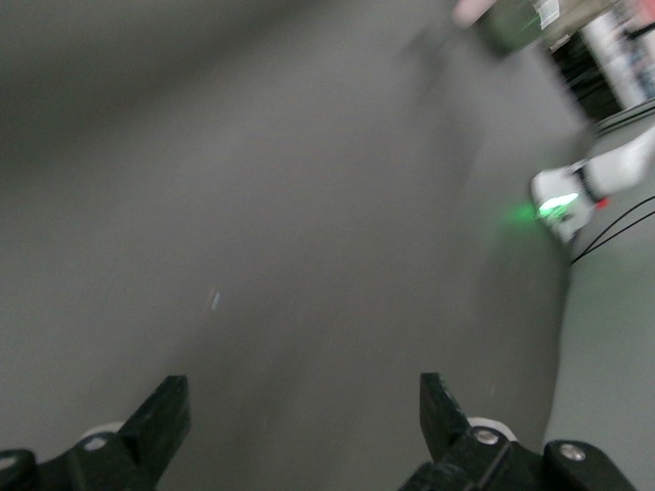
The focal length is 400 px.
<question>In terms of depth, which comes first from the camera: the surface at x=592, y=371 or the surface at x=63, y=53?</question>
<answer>surface at x=63, y=53</answer>
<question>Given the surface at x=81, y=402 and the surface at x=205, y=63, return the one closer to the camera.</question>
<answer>surface at x=81, y=402</answer>
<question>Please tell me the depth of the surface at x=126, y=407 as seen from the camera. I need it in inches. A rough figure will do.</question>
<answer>16</answer>
